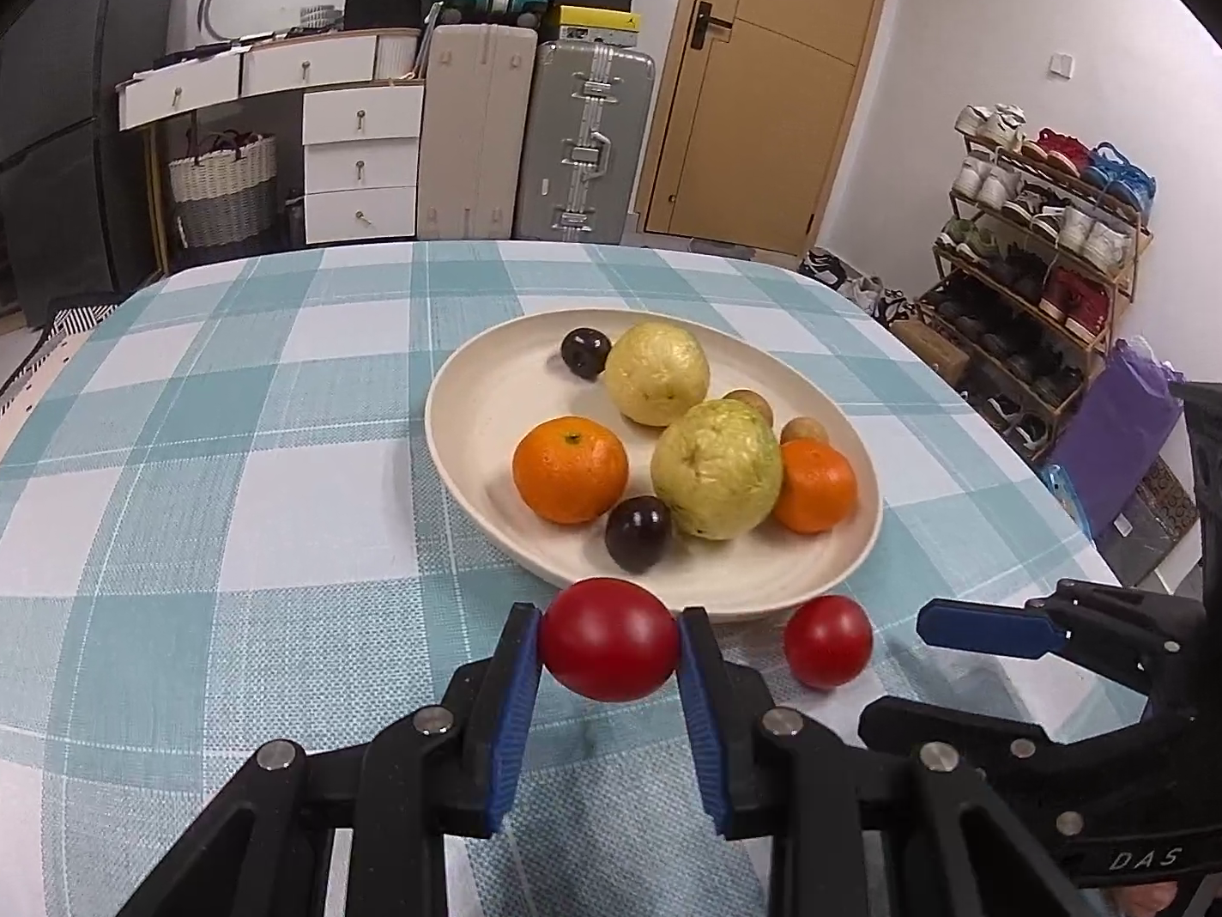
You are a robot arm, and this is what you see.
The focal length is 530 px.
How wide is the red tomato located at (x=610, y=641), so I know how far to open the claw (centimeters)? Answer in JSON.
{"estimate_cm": 3.2}

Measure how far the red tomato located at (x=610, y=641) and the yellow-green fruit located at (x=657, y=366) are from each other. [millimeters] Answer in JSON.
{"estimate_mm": 172}

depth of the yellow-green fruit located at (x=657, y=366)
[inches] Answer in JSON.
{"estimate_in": 10.1}

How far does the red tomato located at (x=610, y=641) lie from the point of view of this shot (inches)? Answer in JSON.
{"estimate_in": 4.4}

